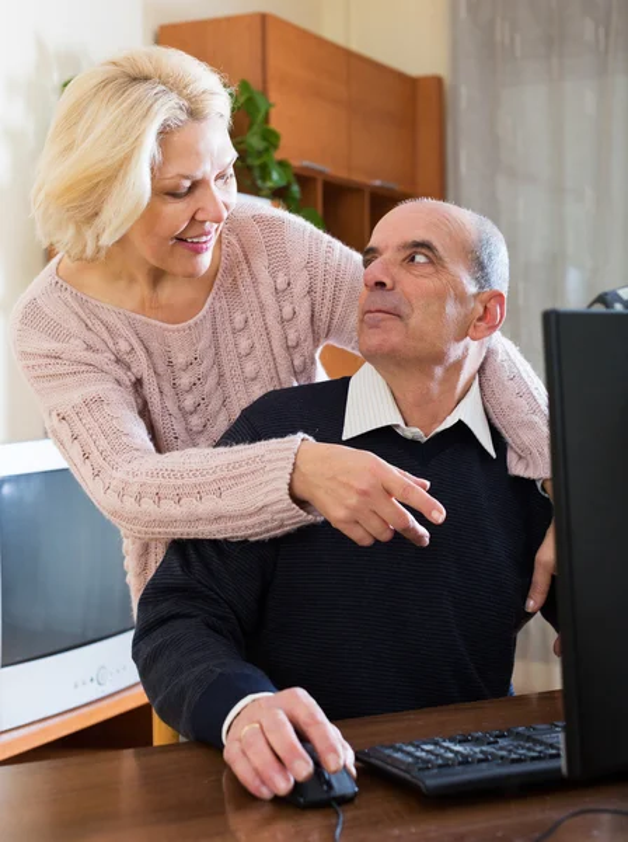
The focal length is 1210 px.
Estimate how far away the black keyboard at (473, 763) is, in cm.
108.2
